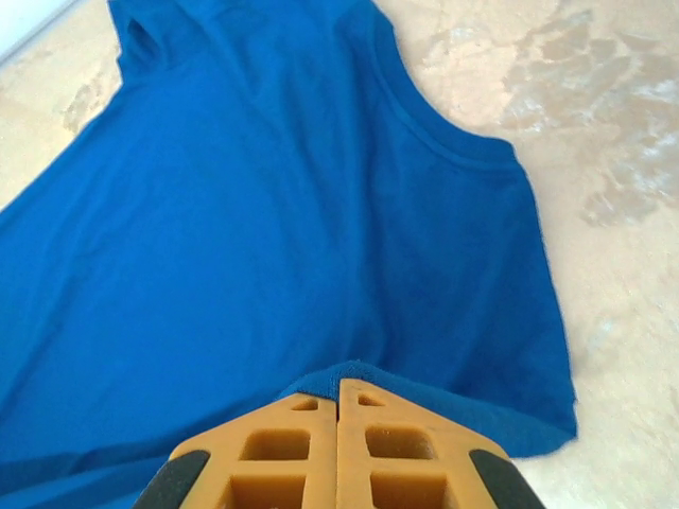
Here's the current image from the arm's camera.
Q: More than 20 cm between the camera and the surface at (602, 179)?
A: Yes
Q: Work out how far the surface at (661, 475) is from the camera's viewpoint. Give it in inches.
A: The camera is 8.6 in from the surface at (661, 475).
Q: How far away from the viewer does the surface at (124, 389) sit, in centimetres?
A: Somewhere near 36.7 cm.
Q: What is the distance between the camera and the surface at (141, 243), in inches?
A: I'd estimate 15.4 in.
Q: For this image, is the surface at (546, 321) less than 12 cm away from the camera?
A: No
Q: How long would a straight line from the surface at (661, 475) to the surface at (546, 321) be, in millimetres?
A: I'd say 93 mm.
